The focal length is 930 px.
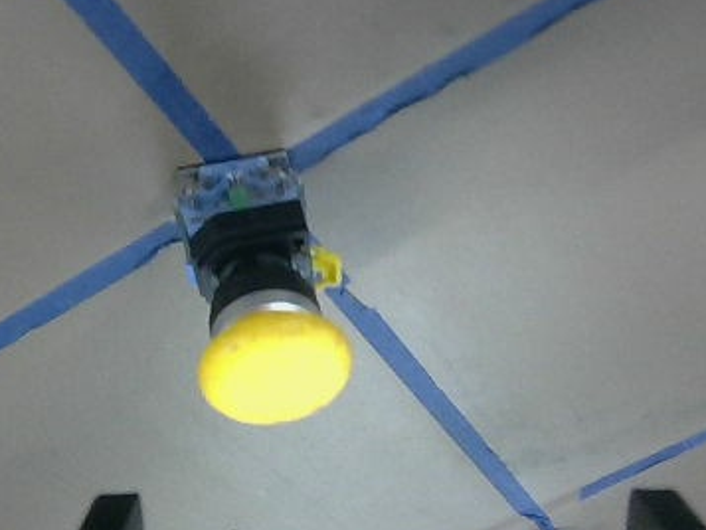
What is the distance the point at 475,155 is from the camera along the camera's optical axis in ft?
0.938

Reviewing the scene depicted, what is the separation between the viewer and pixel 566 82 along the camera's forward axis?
274mm

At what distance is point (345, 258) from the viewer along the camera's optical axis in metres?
0.304

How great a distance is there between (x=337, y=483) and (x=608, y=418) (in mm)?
118

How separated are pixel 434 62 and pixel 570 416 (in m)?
0.187

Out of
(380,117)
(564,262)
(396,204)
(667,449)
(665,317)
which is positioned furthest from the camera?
(667,449)

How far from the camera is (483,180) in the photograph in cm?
29.3

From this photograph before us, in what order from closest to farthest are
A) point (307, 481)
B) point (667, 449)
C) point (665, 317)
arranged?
point (665, 317)
point (307, 481)
point (667, 449)

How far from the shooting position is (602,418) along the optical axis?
1.288ft

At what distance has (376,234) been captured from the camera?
0.983 ft

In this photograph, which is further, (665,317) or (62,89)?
(665,317)

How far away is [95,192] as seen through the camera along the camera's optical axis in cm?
26.7

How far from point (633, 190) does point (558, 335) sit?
6.7 centimetres

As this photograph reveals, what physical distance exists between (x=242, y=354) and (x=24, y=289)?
0.104 m

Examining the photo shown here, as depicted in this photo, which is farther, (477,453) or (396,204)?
(477,453)

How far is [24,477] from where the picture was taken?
345mm

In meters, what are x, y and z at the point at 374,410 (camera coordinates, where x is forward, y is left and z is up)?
(0.360, -0.008, -0.057)

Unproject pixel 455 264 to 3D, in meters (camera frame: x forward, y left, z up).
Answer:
(0.316, -0.035, 0.000)

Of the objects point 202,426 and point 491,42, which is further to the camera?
point 202,426

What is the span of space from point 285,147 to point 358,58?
34 mm

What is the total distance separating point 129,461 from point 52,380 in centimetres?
5.4

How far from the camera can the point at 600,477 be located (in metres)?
0.424

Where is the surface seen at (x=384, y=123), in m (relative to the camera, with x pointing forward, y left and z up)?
(0.271, -0.009, 0.041)
